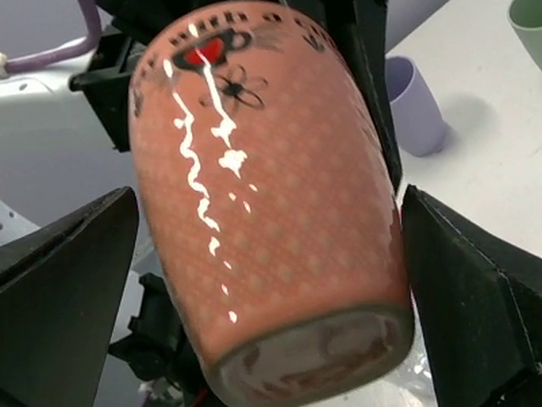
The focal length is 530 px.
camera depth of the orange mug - 11cm
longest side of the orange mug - 10cm
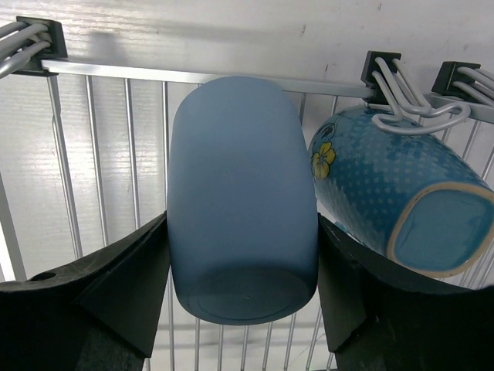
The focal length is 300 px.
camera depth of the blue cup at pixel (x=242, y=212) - 11cm
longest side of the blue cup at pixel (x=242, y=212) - 12cm
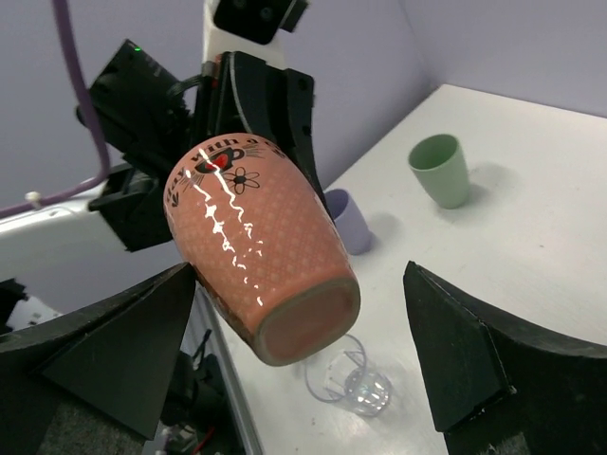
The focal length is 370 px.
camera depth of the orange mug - 14cm
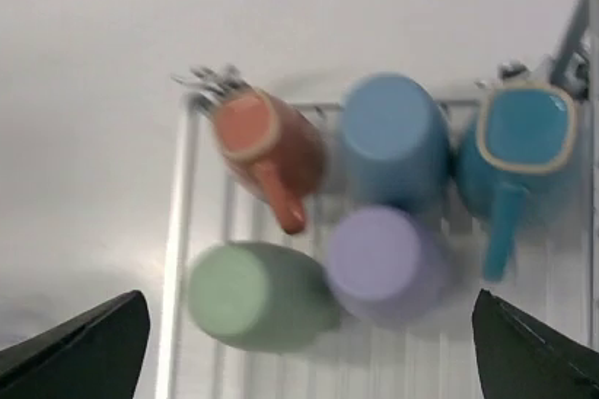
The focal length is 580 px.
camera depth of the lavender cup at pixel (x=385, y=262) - 31cm
